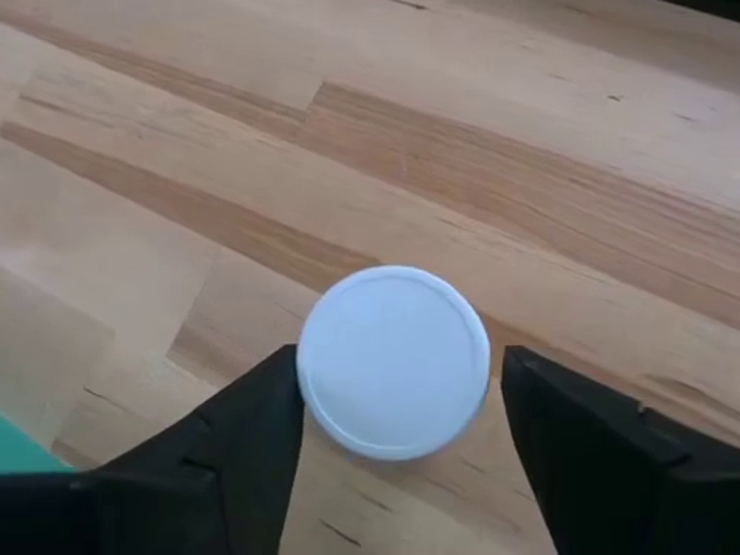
A gripper closing on the round white cap needs an opening of about 3.6 cm.
Relative to the camera, the round white cap sits at a depth of 9.3 cm.
